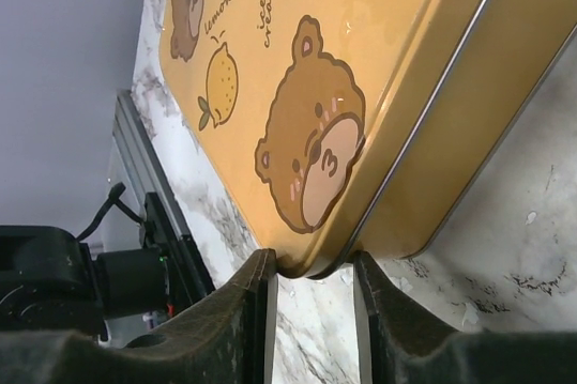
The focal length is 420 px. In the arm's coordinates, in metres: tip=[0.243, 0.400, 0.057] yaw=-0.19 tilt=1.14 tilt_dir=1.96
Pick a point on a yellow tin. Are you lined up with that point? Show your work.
Yellow tin: pixel (348, 80)
Where the gripper would land, going straight down: (403, 250)
Gap right in the image ≈ 0.034 m, ignoring height (the point only appears left of the landing spot because of the viewpoint)
Gap up in the image ≈ 0.053 m
Image right, in the arm's axes = (cos(yaw), sin(yaw)) = (cos(-0.19), sin(-0.19)) = (0.982, -0.189)
Image up, in the arm's axes = (-sin(yaw), cos(yaw)) = (0.189, 0.982)
Move = gap right × image right + gap up × image up = 0.034 × (0.982, -0.189) + 0.053 × (0.189, 0.982) = (0.043, 0.046) m
Target = tip + move = (0.243, 0.400) + (0.043, 0.046) = (0.286, 0.446) m
Distance to move = √(0.043² + 0.046²) = 0.063 m
Lined up (within 0.02 m)? 0.063 ≥ 0.02, so no
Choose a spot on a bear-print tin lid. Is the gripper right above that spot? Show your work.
Bear-print tin lid: pixel (291, 47)
Where the gripper would land, going straight down: (403, 250)
Gap right in the image ≈ 0.007 m, ignoring height (the point only appears left of the landing spot because of the viewpoint)
Gap up in the image ≈ 0.071 m
Image right, in the arm's axes = (cos(yaw), sin(yaw)) = (cos(-0.19), sin(-0.19)) = (0.982, -0.189)
Image up, in the arm's axes = (-sin(yaw), cos(yaw)) = (0.189, 0.982)
Move = gap right × image right + gap up × image up = 0.007 × (0.982, -0.189) + 0.071 × (0.189, 0.982) = (0.020, 0.068) m
Target = tip + move = (0.243, 0.400) + (0.020, 0.068) = (0.263, 0.468) m
Distance to move = √(0.020² + 0.068²) = 0.071 m
Lined up (within 0.02 m)? 0.071 ≥ 0.02, so no
